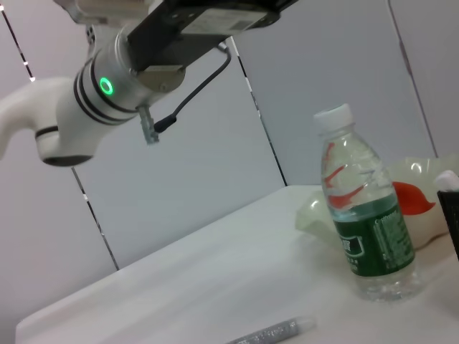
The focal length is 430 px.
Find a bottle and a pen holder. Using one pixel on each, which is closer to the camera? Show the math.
Bottle: at (359, 191), depth ≈ 36.9 cm
Pen holder: at (448, 198), depth ≈ 28.4 cm
Comparison: 28.4 < 36.9
Answer: pen holder
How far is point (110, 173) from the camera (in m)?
0.84
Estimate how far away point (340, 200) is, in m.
0.38
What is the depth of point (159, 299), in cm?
59.8
